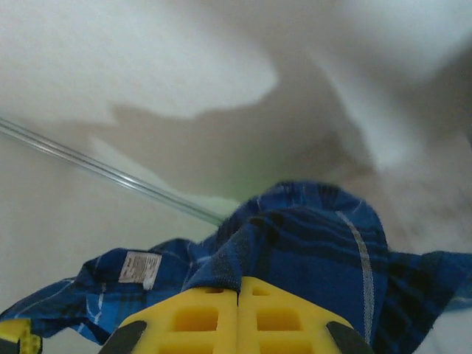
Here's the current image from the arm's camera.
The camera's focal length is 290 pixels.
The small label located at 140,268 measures 45 millimeters across.
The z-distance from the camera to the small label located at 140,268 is 374 millimeters.
